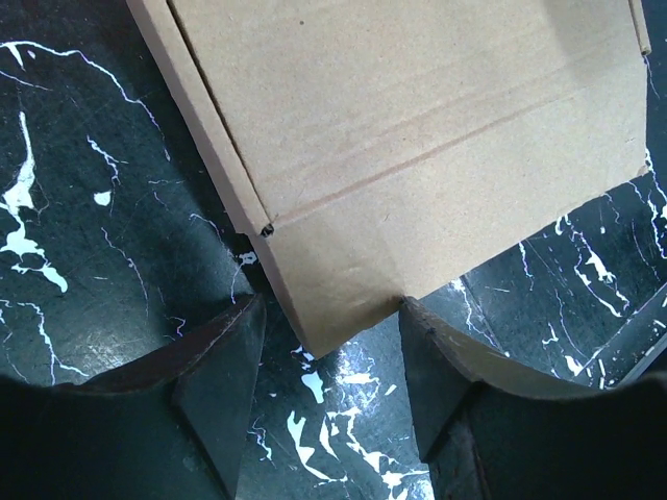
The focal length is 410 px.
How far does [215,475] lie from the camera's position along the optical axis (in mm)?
93

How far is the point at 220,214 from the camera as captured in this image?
16.2 cm

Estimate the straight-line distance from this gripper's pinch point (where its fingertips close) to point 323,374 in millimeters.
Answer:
40

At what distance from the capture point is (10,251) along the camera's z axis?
0.140 metres

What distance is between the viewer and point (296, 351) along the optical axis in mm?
169

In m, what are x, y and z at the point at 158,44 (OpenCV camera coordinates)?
(-0.049, -0.058, 0.112)

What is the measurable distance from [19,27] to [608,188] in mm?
239

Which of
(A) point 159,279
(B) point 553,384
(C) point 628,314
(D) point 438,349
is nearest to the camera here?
(B) point 553,384

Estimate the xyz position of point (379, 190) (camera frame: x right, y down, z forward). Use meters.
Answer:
(0.015, -0.021, 0.133)

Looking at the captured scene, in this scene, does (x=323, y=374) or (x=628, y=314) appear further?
(x=628, y=314)

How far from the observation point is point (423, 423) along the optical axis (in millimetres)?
111

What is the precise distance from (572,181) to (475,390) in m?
0.132

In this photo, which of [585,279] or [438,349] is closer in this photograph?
[438,349]

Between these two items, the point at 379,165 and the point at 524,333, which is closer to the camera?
the point at 379,165

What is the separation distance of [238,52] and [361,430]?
154 mm

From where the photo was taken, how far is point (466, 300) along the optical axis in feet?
0.643

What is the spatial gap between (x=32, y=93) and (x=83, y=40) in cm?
2.7

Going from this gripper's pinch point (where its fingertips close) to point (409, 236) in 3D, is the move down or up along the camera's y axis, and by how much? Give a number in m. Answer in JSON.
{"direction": "up", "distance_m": 0.025}

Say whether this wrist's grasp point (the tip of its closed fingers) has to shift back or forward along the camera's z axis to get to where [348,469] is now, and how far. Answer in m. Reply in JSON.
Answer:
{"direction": "forward", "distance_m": 0.026}

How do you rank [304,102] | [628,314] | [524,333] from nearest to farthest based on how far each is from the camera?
[304,102] → [524,333] → [628,314]

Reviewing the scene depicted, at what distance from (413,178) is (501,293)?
0.098 metres

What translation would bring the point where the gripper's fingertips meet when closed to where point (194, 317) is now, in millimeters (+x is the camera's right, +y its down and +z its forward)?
(-53, 5, 8)

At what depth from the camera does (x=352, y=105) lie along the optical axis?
127 mm

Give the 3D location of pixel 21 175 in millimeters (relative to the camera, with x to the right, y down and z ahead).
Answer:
(-110, -28, 142)

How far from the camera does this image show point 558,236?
0.215 metres

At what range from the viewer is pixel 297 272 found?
5.11 inches

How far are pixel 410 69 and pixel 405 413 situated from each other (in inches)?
5.63
